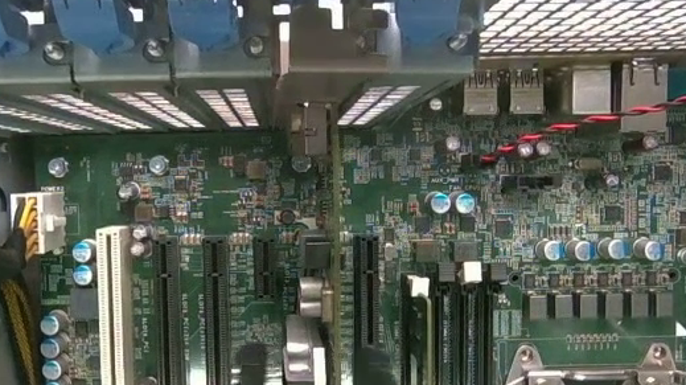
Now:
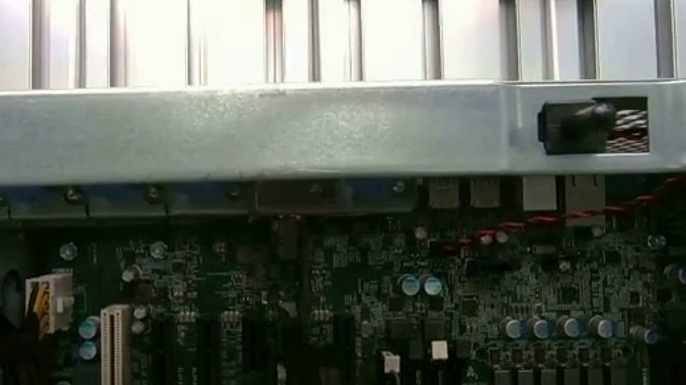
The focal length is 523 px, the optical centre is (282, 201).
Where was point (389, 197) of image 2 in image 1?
[445, 55]
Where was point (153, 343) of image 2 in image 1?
[155, 267]
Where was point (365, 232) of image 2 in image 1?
[389, 145]
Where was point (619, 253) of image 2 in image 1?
[670, 168]
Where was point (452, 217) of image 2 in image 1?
[487, 128]
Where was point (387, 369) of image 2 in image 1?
[415, 293]
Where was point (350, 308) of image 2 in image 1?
[372, 229]
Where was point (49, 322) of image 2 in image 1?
[38, 241]
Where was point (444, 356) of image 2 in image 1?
[477, 279]
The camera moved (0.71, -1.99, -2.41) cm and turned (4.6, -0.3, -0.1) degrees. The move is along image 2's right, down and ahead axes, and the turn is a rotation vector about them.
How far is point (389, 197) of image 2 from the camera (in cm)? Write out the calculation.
Same point in image 1: (445, 55)
Lens distortion: small
With the camera's turn undone = (445, 55) rotated by (-4.6, 0.3, 0.1) degrees = (445, 99)
Parallax in y = 99 - 197 = -98 px
Pixels from centre = 99 - 201 = -102 px
Depth = (focal length × move down - pixels from centre × move ahead) / parallax = (523 × (-1.99) - (-102) × (-2.41)) / (-98) = (-1040.77 - 245.82) / (-98) = -1286.59 / (-98) = 13.1 cm
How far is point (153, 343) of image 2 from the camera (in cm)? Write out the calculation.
Same point in image 1: (155, 267)
Lens distortion: small
With the camera's turn undone = (155, 267) rotated by (-4.6, 0.3, 0.1) degrees = (156, 310)
Parallax in y = 310 - 343 = -33 px
Pixels from centre = 310 - 201 = 109 px
Depth = (focal length × move down - pixels from centre × move ahead) / parallax = (523 × (-1.99) - 109 × (-2.41)) / (-33) = (-1040.77 - (-262.69)) / (-33) = -778.08 / (-33) = 23.6 cm
